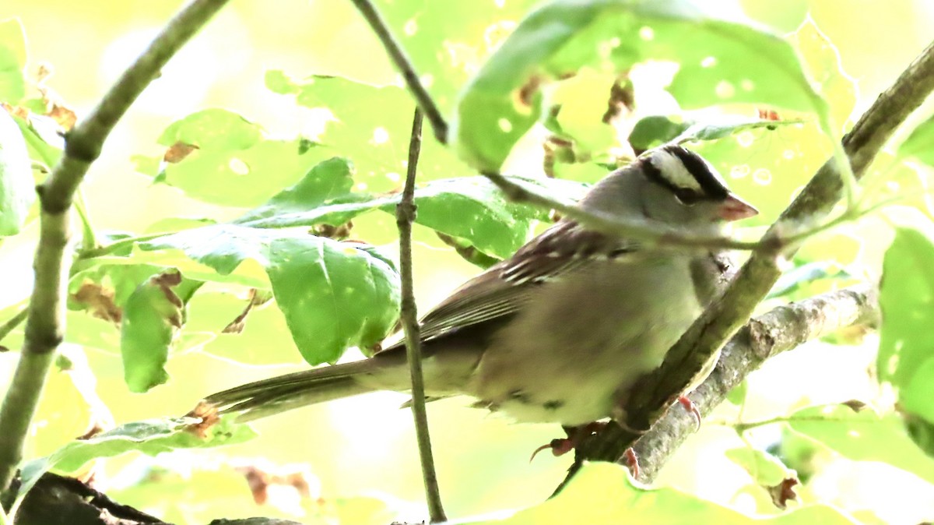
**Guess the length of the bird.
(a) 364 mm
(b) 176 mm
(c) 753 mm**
b

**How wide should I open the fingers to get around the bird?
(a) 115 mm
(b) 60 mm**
b

